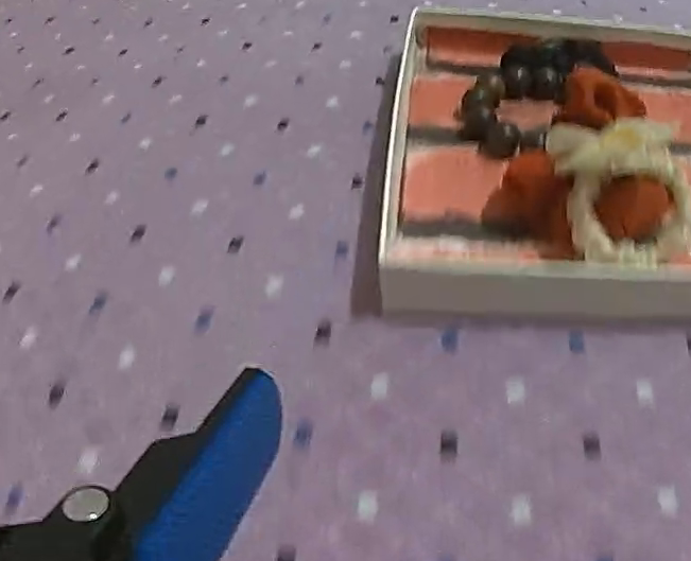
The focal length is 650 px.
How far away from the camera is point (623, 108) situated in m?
0.297

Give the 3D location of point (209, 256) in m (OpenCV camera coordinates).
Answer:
(-0.066, -0.010, 0.310)

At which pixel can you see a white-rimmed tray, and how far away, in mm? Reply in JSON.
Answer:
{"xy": [675, 298], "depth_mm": 249}

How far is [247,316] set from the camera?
0.925 feet

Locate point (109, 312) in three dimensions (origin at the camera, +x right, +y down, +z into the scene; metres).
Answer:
(-0.108, 0.017, 0.285)

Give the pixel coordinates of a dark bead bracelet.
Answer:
(503, 117)

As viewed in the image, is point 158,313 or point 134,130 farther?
point 134,130

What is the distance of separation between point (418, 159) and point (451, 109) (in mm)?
54

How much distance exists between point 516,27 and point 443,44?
52 millimetres

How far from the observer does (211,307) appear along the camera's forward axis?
0.287 metres

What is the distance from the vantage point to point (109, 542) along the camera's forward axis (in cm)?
7.9

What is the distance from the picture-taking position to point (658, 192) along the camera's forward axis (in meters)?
0.274

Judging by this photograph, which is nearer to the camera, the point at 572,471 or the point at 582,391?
the point at 572,471

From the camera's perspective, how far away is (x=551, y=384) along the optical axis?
246 mm

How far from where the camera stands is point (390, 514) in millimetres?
216

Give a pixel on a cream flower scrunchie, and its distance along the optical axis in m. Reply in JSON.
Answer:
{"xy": [621, 180], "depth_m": 0.277}

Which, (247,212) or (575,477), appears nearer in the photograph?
(575,477)

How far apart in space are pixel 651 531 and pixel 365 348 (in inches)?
5.17

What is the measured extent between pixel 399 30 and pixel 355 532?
1.213 ft

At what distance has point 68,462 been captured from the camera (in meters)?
0.232
